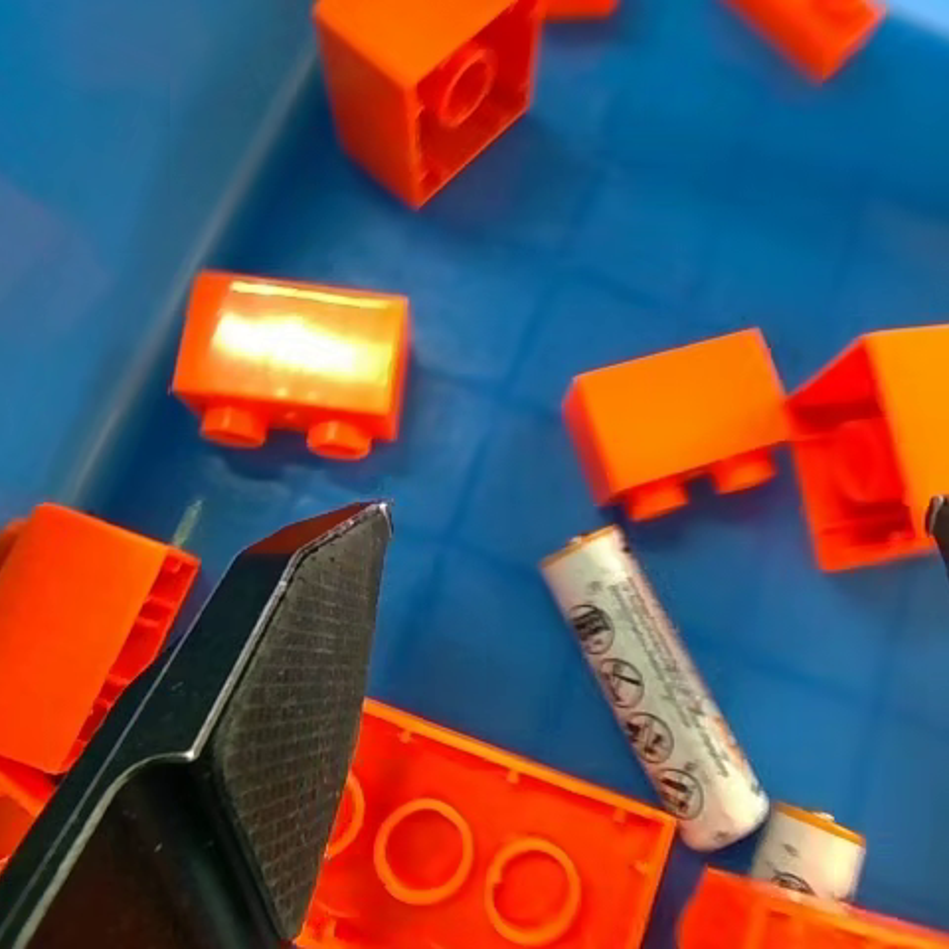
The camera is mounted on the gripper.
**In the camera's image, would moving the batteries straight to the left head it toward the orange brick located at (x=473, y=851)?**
yes

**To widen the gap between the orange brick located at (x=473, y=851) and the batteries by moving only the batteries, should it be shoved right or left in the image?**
right

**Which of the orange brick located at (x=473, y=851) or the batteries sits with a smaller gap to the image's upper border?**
the batteries

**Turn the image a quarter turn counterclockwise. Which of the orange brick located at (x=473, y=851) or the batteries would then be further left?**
the batteries

